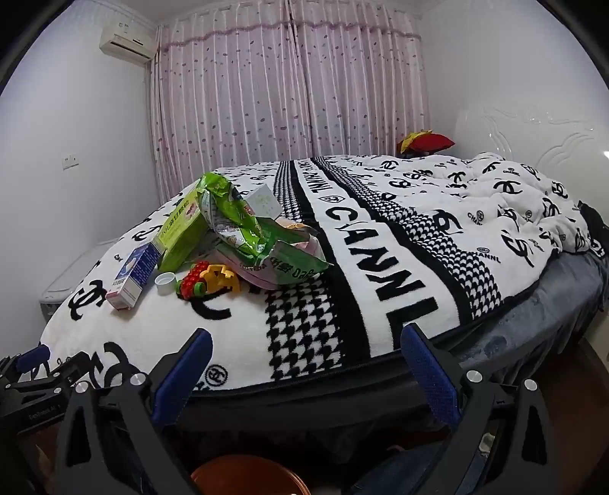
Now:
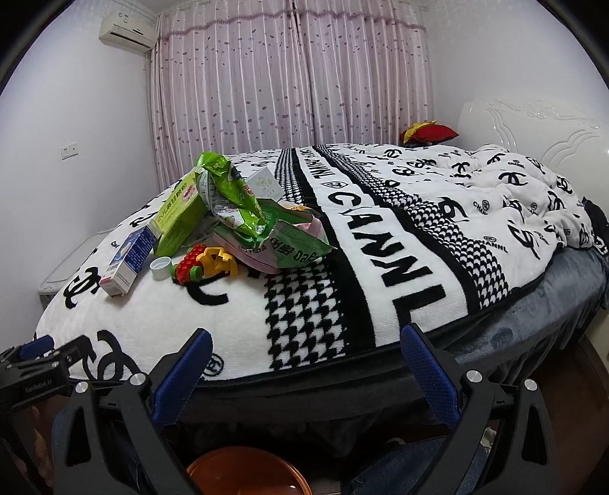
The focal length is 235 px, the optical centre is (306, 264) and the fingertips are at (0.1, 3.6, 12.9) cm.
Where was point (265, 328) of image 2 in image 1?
[266, 341]
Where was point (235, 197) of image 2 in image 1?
[236, 217]
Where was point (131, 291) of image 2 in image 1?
[137, 305]
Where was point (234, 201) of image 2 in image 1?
[235, 221]
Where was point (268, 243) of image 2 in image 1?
[268, 262]
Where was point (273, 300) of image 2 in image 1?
[273, 314]
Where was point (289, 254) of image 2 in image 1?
[288, 271]
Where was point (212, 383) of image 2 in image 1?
[216, 392]
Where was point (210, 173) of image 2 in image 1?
[212, 194]
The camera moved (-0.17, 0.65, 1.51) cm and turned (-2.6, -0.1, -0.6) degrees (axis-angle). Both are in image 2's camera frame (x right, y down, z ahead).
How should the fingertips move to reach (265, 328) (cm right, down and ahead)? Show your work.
In image 1: (266, 341)
Lens distortion: small
Without the rotation = (266, 341) rotated by (2.6, 0.1, 0.6) degrees = (266, 329)
Shift in x = 266 - 265 = 1 px, too small to triangulate
Depth by eye ~ 22.4 cm
Right of the camera ~ -4.0 cm
Down from the camera ~ 6.3 cm
From the fingertips = (right, down, depth) - fingertips = (-4.0, 6.3, 22.4) - (0.1, 3.6, 12.9) = (-4.1, 2.7, 9.5) cm
Between the fingers? no
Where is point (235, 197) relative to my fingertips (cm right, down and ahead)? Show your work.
In image 1: (236, 217)
Lens distortion: small
Without the rotation = (236, 217) rotated by (2.6, 0.1, 0.6) degrees = (236, 205)
Shift in y = 205 - 197 = 8 px, too small to triangulate
Depth by eye ~ 24.8 cm
Right of the camera ~ -8.0 cm
Down from the camera ~ -7.5 cm
From the fingertips = (right, down, depth) - fingertips = (-8.0, -7.5, 24.8) - (0.1, 3.6, 12.9) = (-8.1, -11.1, 11.9) cm
Between the fingers? no
